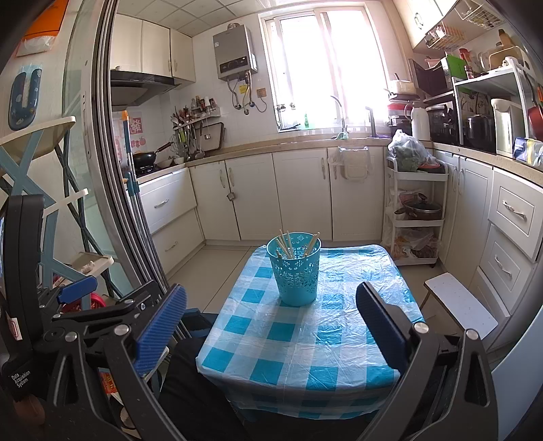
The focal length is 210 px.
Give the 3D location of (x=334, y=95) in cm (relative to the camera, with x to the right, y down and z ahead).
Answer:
(55.2, -116.2, 151.7)

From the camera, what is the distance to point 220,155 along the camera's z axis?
1444mm

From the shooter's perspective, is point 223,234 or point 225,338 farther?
point 223,234

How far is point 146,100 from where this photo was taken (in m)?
1.442

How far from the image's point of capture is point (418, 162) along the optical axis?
2.817 feet

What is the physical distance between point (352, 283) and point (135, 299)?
1.808 ft

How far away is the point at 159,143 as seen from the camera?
1.849m

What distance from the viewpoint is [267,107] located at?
168.8cm

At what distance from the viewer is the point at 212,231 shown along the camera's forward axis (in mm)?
1756

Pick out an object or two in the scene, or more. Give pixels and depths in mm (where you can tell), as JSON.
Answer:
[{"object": "turquoise cut-out basket", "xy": [294, 271], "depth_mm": 453}, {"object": "small white stool", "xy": [462, 302]}]

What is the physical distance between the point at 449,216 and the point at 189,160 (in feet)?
7.004

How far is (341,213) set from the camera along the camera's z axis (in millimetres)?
1373

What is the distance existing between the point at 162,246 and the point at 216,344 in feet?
3.690

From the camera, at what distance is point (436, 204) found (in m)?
0.984

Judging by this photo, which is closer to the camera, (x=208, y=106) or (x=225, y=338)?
(x=225, y=338)

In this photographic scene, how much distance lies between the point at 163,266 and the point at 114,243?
3.220 ft

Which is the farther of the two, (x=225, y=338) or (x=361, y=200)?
(x=361, y=200)

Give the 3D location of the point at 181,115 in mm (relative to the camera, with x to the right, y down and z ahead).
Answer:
(-928, -1158, 1784)
